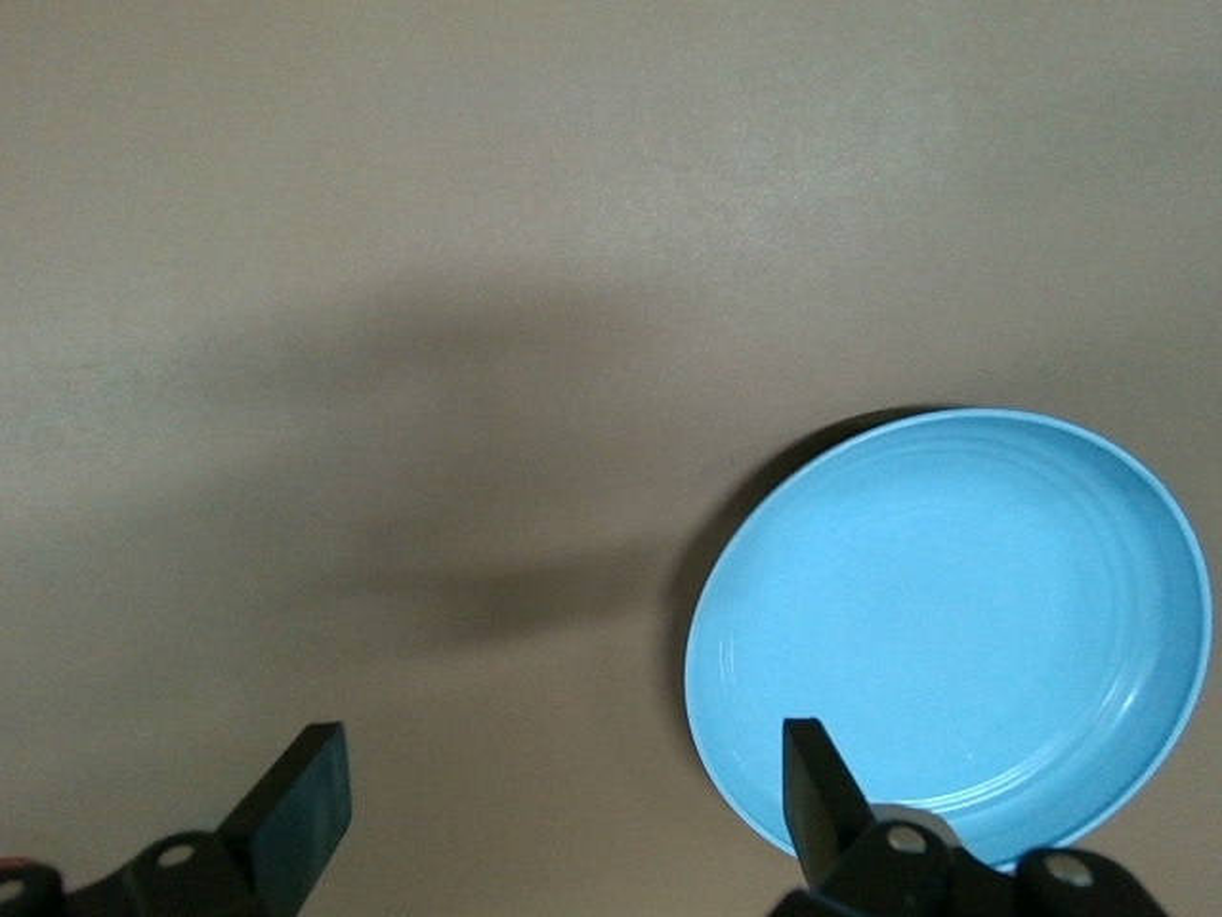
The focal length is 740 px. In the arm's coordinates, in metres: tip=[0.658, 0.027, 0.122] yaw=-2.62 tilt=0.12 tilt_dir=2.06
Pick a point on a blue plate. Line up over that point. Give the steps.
Blue plate: pixel (974, 591)
Where the gripper would land: (584, 540)
Error right in the image ≈ 0.153 m
Error up in the image ≈ -0.022 m
Image right, in the arm's axes = (cos(yaw), sin(yaw)) = (cos(-2.62), sin(-2.62)) = (-0.867, -0.498)
Image up, in the arm's axes = (-sin(yaw), cos(yaw)) = (0.498, -0.867)
Move = error right × image right + error up × image up = 0.153 × (-0.867, -0.498) + (-0.022) × (0.498, -0.867) = (-0.144, -0.057) m
Goal = tip + move = (0.658, 0.027) + (-0.144, -0.057) = (0.514, -0.030) m
Length of the move = √((-0.144)² + (-0.057)²) = 0.155 m
Already lined up (within 0.02 m)? 0.155 ≥ 0.02, so no
